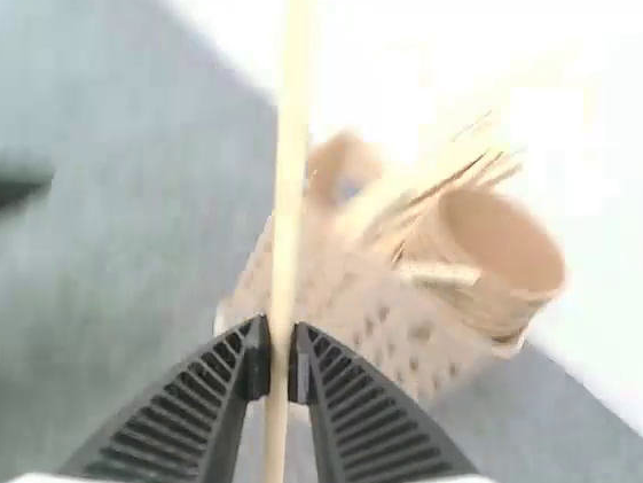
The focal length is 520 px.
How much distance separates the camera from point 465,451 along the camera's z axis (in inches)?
15.09

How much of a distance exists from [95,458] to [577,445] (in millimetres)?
447

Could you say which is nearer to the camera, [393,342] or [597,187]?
[393,342]

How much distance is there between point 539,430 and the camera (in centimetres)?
42.2

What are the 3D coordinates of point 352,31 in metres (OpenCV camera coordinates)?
(0.030, -0.204, 0.501)

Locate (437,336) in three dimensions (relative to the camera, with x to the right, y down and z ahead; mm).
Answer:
(59, 48, 264)

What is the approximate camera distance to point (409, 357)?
0.929ft

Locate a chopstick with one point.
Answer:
(288,188)

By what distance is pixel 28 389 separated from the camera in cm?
29.3

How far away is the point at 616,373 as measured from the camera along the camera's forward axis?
0.50 m

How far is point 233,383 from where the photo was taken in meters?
0.10

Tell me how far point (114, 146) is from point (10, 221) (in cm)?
10.4

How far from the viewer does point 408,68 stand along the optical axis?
487 millimetres

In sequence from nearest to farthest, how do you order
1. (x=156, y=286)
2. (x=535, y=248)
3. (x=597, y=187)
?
(x=535, y=248) → (x=156, y=286) → (x=597, y=187)

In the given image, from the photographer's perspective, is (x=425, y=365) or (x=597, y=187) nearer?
(x=425, y=365)

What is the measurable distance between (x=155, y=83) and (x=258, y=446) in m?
0.34

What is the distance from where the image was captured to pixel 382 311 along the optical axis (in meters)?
0.27

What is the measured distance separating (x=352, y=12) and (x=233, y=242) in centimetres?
25.5
